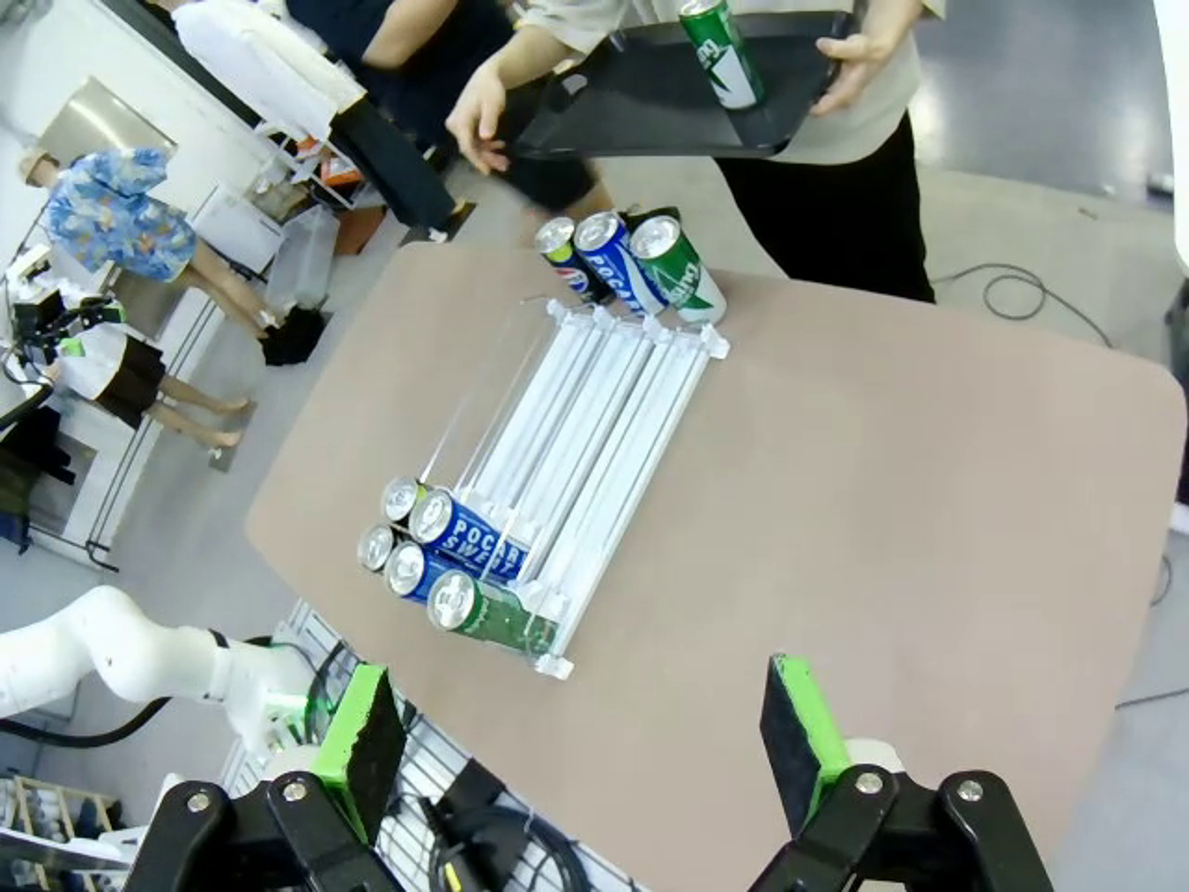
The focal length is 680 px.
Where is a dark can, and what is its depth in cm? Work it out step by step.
Position in the image: (443, 524)
Edge pixels: (455, 559), (480, 516)
Size in the image = √((480 − 455)² + (559 − 516)²) = 50 px
Real size ≈ 4.8 cm
Distance = focal length × real size ÷ size in the image = 680 × 4.8 ÷ 50 = 65.3 cm
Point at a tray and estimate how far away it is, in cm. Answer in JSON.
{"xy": [638, 97], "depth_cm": 74.1}
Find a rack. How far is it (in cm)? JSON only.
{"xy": [563, 463], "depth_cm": 73.6}
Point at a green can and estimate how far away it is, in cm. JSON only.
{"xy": [725, 56], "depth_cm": 57.1}
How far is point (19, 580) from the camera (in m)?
3.015
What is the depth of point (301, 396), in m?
2.845
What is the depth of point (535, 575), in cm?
69.4
